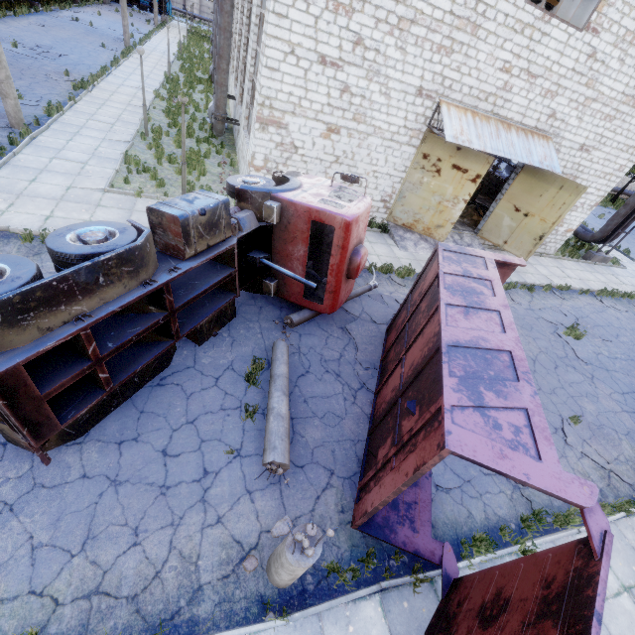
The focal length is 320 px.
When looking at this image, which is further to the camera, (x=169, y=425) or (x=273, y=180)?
(x=273, y=180)

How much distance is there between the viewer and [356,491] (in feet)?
19.7

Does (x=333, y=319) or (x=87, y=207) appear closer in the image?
(x=333, y=319)

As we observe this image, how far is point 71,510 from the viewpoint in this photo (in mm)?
4688

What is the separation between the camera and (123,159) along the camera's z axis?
1312cm

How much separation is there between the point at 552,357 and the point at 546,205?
308 inches

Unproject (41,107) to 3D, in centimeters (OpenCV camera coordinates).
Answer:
(-1267, -962, 1456)

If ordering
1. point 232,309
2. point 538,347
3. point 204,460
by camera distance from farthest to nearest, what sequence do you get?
point 538,347, point 232,309, point 204,460

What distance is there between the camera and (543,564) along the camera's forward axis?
3.73 metres

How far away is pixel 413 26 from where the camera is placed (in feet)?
33.1

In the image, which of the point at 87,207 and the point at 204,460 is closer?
the point at 204,460

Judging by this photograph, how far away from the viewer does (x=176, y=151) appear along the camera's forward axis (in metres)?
15.2

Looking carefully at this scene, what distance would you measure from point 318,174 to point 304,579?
1254cm

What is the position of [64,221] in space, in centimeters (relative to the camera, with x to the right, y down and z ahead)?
(-739, -280, 930)

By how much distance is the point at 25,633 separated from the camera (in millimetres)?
3770

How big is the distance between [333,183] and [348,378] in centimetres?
530

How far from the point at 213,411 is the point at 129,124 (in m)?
16.8

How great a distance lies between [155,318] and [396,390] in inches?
184

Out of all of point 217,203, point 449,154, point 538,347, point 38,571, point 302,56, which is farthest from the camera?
point 449,154

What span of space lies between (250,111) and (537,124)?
1225cm

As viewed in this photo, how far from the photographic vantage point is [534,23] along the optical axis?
10758 millimetres

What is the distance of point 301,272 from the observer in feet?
27.1

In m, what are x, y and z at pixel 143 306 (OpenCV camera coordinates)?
(-3.08, -0.20, 5.62)
